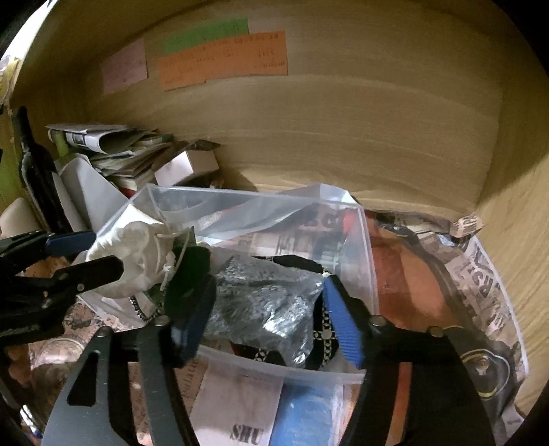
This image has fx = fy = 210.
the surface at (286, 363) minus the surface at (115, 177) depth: -5.3 in
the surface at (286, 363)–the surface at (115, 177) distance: 12.7 in
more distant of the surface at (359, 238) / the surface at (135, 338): the surface at (359, 238)
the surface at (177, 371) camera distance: 5.5 in
